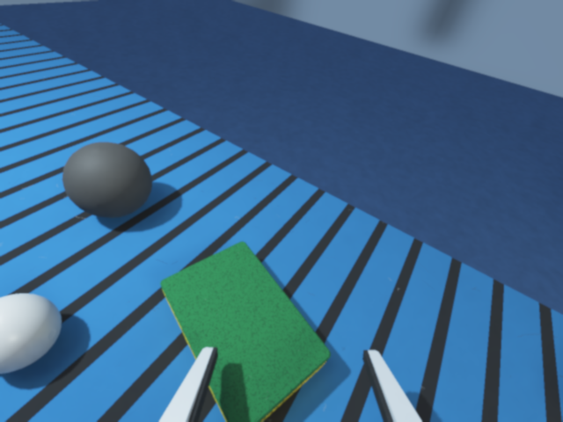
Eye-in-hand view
From where the camera is, is the sponge @ (244, 332) the more distant one compared to the ball @ (106, 179)? Return a boolean.
False
Range to the spot at (494, 154), in cm? No need to be exact. Tell me briefly.
194 cm.
Who is nearer to the camera, the spot at (449, 291) or the spot at (241, 288)? Answer in a sentence.
The closer one is the spot at (241, 288).
How far is the spot at (435, 216) from where the picture was taken, in cm? No need to be exact. Tell me briefly.
Somewhere near 138 cm.
The spot at (26, 370) — depth, in cm? No need to be exact. Tell me briefly.
Roughly 16 cm from the viewpoint.
